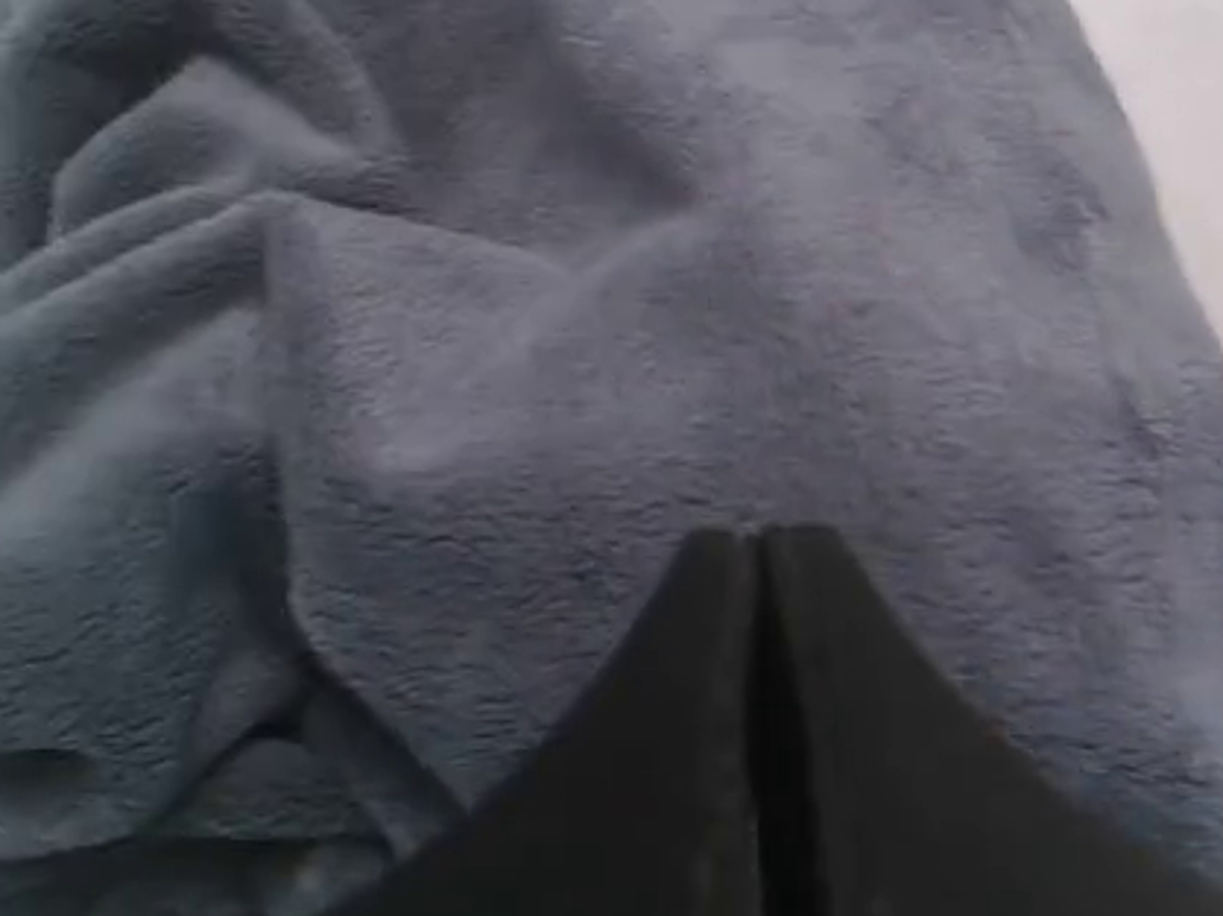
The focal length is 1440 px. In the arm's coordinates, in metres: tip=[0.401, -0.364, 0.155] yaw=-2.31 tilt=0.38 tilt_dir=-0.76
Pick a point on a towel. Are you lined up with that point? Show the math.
Towel: at (522, 139)
Spot straight below the gripper: (746, 482)
Gap right in the image: about -0.044 m
Gap up in the image: about 0.069 m
Image right, in the arm's axes = (cos(yaw), sin(yaw)) = (cos(-2.31), sin(-2.31)) = (-0.674, -0.739)
Image up, in the arm's axes = (-sin(yaw), cos(yaw)) = (0.739, -0.674)
Move = gap right * image right + gap up * image up = -0.044 * (-0.674, -0.739) + 0.069 * (0.739, -0.674) = (0.081, -0.014) m
New position = tip + move = (0.401, -0.364) + (0.081, -0.014) = (0.482, -0.378) m
Distance to move = sqrt(0.081^2 + (-0.014)^2) = 0.082 m
Lined up (within 0.02 m)? 0.082 >= 0.02, so no
